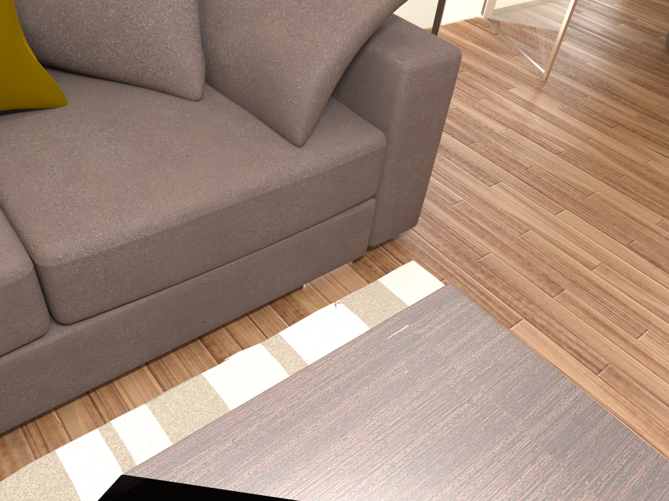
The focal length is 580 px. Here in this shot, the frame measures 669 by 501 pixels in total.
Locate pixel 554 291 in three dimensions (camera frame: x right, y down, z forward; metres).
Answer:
(0.80, 0.15, 2.10)

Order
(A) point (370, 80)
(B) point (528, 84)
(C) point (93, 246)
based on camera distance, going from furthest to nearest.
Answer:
(B) point (528, 84) → (A) point (370, 80) → (C) point (93, 246)

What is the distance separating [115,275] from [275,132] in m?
0.59

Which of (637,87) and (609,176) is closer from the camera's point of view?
(609,176)

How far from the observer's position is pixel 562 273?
2177mm

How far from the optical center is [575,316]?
6.62 ft

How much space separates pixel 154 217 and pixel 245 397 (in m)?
0.59

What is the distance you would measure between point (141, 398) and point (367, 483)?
0.91 meters

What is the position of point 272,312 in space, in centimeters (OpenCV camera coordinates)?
(-20, 20, 188)

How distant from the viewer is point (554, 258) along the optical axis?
2.24 m

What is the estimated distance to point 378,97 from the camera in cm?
173

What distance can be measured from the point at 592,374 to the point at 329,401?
3.87ft

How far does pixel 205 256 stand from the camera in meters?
1.50

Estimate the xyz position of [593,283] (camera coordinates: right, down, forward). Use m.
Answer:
(0.96, 0.12, 2.16)

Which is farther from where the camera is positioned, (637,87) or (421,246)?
(637,87)

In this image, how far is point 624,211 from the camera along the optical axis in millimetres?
2534

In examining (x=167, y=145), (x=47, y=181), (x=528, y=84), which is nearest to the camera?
(x=47, y=181)

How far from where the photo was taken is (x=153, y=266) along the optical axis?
1402 mm

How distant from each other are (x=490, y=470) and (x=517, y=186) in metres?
1.85

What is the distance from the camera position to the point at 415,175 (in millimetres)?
1954

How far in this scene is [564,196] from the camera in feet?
8.42

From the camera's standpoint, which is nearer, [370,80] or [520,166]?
[370,80]

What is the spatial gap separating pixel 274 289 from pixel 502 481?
1.02 metres
